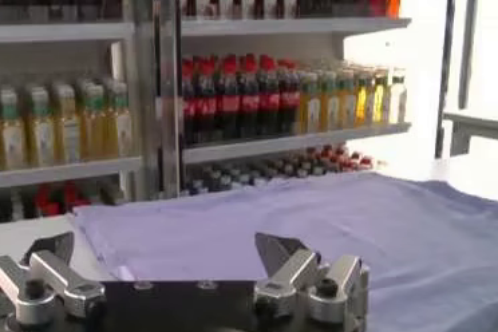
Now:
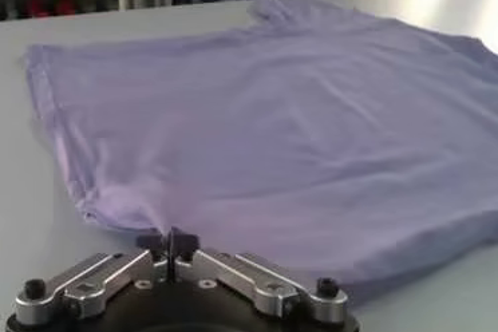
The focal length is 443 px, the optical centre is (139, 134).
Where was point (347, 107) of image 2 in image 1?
[428, 293]
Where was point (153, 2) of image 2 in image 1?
[161, 186]
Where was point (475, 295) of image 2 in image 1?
out of view
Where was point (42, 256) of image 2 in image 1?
out of view
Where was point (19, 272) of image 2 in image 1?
out of view
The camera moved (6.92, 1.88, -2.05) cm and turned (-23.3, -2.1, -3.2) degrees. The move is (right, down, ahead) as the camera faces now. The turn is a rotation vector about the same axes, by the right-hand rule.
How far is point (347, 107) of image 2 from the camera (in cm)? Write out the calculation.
In image 1: (428, 293)
Lens distortion: small
Without the rotation = (428, 293) rotated by (23.3, 2.1, 3.2) degrees = (428, 123)
Disparity in x = 428 − 347 = 81 px
Pixels from centre = 428 − 139 = 289 px
Depth = (focal length × move right − pixels from centre × move ahead) ÷ disparity = (443 × 6.92 − 289 × (-2.05)) ÷ 81 = (3065.56 − (-592.45)) ÷ 81 = 3658.01 ÷ 81 = 45.2 cm
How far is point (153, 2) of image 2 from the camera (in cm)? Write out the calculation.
In image 1: (161, 186)
Lens distortion: small
Without the rotation = (161, 186) rotated by (23.3, 2.1, 3.2) degrees = (181, 4)
Disparity in x = 181 − 153 = 28 px
Pixels from centre = 181 − 139 = 42 px
Depth = (focal length × move right − pixels from centre × move ahead) ÷ disparity = (443 × 6.92 − 42 × (-2.05)) ÷ 28 = (3065.56 − (-86.1)) ÷ 28 = 3151.66 ÷ 28 = 112.6 cm
